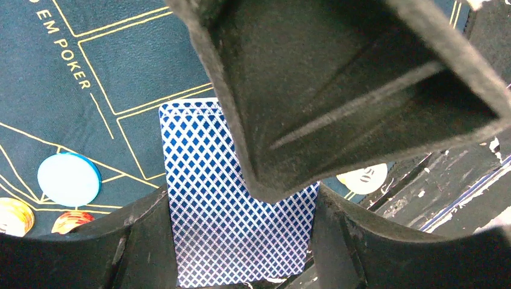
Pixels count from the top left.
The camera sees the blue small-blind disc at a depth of 0.220 meters.
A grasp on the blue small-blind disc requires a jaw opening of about 0.052 meters.
